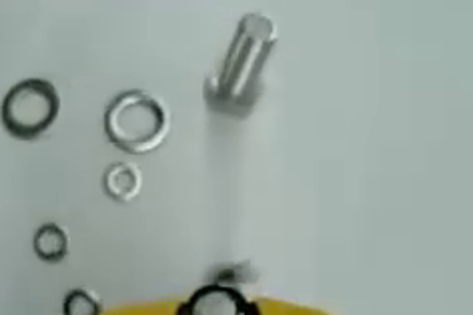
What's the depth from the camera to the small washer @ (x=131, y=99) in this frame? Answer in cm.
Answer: 23.4 cm
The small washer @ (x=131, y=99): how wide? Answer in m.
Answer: 0.034 m
